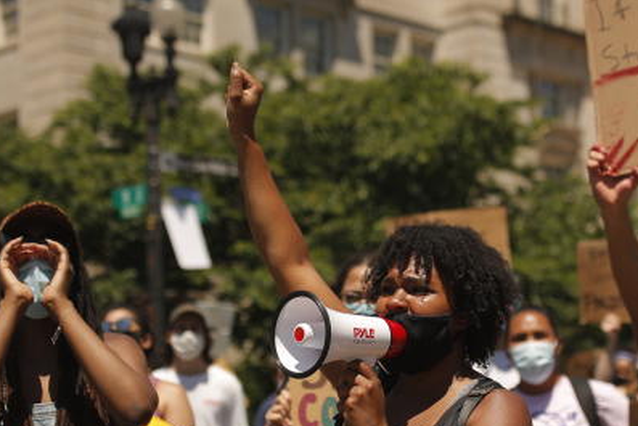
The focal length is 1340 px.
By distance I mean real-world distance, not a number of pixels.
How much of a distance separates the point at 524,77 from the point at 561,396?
1301 inches

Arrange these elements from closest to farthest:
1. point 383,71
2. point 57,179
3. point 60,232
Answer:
point 60,232 < point 57,179 < point 383,71

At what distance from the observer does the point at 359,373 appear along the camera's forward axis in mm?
2762

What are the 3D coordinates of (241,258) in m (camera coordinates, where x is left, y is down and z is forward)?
(1.36, 0.80, 23.98)

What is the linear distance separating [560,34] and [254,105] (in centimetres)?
3632

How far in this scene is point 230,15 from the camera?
32.0 metres

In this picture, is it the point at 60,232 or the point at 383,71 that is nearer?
the point at 60,232

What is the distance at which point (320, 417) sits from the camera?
5.03 m

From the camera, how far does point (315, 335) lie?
8.45 ft

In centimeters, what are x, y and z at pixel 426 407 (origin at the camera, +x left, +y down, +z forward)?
(-24, 44, 302)

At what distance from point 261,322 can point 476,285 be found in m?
21.2

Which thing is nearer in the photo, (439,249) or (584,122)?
(439,249)

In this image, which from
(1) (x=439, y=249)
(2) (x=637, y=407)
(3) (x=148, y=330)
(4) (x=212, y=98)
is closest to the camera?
(1) (x=439, y=249)

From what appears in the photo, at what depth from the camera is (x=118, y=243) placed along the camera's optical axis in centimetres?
2457

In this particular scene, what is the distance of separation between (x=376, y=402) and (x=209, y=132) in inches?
834

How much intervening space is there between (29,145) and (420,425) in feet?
73.1

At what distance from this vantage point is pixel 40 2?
2948 centimetres

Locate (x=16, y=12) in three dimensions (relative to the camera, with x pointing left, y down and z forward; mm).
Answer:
(6618, -4401, 30440)

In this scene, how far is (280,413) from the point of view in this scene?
15.8 ft

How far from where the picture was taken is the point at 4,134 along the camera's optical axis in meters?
25.3

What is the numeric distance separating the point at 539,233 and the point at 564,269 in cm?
153

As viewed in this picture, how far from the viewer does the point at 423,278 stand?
9.87ft

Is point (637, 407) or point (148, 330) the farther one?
point (148, 330)
